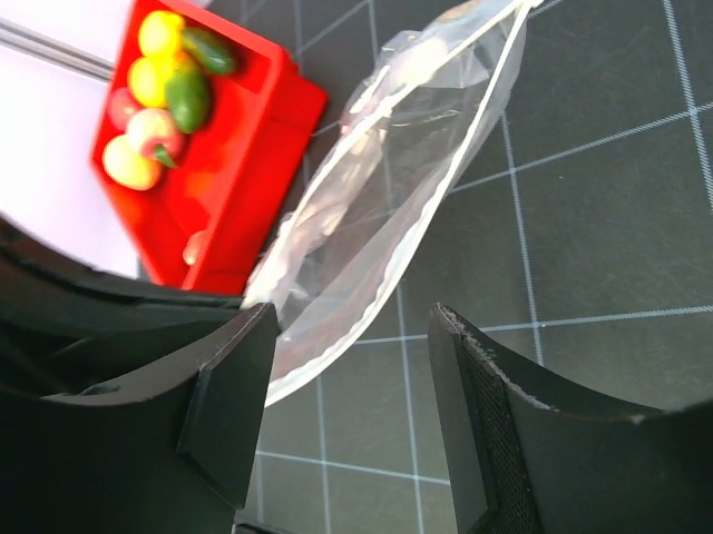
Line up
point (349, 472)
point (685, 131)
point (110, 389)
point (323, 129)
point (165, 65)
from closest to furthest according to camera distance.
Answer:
point (110, 389)
point (685, 131)
point (349, 472)
point (323, 129)
point (165, 65)

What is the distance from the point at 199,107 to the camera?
1.862 ft

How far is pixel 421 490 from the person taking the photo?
33.4 centimetres

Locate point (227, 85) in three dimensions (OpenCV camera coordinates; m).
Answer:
(-0.173, -0.241, 0.577)

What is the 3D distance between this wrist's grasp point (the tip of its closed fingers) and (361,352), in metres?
0.243

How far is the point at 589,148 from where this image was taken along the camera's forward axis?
274 millimetres

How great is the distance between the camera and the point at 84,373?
0.160m

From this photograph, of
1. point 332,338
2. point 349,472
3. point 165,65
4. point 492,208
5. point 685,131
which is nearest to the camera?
point 332,338

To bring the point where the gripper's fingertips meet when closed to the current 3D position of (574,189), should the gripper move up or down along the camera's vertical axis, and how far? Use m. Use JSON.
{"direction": "up", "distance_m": 0.067}

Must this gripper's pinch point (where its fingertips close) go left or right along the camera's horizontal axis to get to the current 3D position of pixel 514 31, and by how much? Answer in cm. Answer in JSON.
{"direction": "right", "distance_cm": 5.6}

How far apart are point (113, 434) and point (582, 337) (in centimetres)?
27.4

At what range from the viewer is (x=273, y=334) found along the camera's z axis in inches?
5.59

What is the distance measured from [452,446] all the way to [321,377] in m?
0.316

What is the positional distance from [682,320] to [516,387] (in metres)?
0.211

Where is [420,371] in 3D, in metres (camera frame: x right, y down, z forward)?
(0.049, 0.082, 0.343)

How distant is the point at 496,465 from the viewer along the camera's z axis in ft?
0.258

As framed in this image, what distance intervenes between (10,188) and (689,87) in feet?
2.718

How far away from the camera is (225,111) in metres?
0.576

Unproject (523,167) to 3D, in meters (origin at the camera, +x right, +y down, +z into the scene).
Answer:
(0.114, -0.069, 0.302)

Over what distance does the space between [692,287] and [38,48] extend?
92.9cm

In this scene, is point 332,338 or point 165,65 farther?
point 165,65

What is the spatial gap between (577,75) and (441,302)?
0.591ft

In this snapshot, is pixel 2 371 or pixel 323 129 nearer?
pixel 2 371

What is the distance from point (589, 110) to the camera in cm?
27.6

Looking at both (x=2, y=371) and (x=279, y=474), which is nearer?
(x=2, y=371)

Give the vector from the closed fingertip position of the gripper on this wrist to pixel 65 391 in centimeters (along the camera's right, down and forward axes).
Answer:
(-9.9, 2.5, 0.0)

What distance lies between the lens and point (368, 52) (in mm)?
412
